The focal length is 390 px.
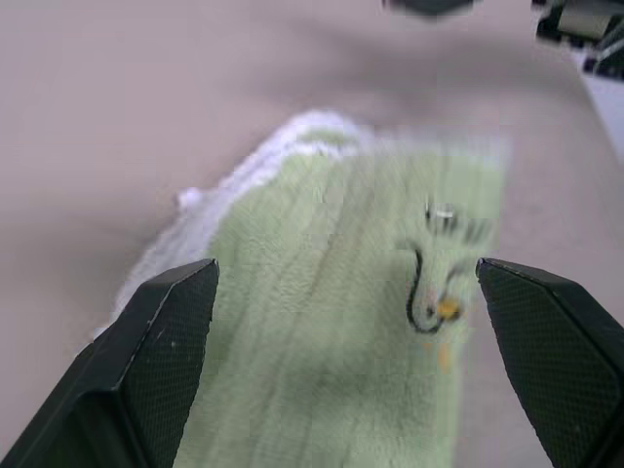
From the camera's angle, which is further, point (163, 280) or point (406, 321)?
point (406, 321)

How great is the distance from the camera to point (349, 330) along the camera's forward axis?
145 mm

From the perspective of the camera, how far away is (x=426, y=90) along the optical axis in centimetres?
27.3

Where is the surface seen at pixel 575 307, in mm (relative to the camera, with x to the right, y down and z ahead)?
(48, 13, 69)

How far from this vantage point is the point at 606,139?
28.5 cm

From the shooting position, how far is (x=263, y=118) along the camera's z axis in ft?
0.72

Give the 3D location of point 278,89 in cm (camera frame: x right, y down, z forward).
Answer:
(-2.1, -9.2, 24.0)

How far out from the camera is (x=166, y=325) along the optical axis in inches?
2.73

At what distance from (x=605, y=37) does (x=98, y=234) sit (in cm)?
22.4

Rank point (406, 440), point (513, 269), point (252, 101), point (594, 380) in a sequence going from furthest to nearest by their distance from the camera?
point (252, 101) → point (406, 440) → point (513, 269) → point (594, 380)

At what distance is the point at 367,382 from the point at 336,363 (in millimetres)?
13

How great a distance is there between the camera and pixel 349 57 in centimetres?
28.0

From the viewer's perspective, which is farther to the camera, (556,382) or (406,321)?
(406,321)

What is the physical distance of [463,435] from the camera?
0.442 ft

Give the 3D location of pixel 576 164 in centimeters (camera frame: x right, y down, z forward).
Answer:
(18.2, -4.9, 26.1)

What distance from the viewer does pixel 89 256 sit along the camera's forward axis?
158 millimetres

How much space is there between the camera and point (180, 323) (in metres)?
0.08

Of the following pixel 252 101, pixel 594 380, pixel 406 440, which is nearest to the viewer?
pixel 594 380

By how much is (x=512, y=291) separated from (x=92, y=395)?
8.5 centimetres

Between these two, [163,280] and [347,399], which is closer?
[163,280]

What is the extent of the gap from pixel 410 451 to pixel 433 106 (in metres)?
0.21
